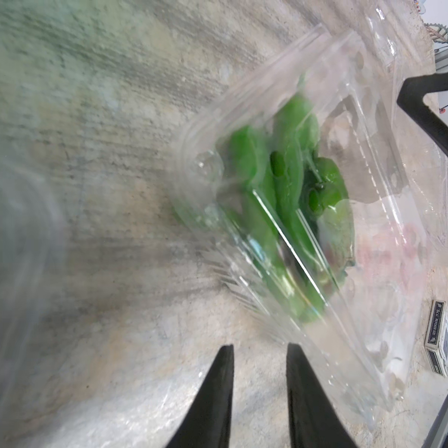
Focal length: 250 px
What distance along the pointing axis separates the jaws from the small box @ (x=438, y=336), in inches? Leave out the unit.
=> 8.2
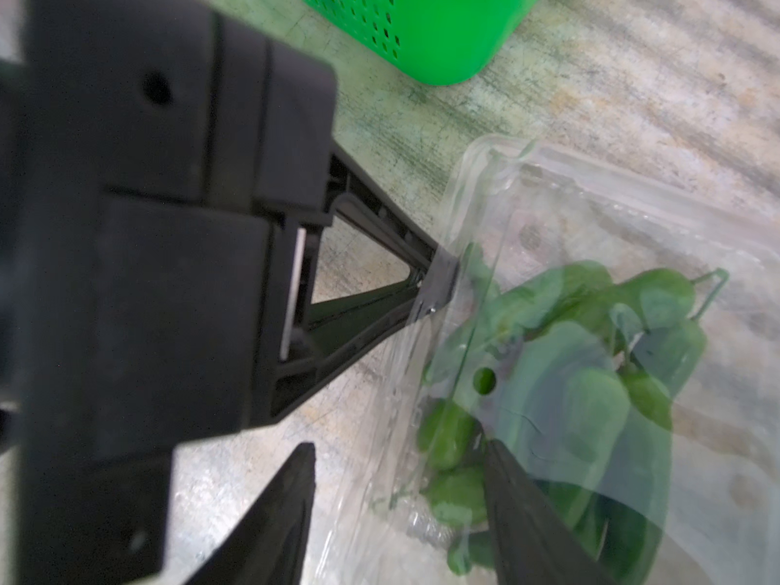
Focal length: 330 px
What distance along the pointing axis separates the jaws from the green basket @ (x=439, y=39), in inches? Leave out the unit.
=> 5.2
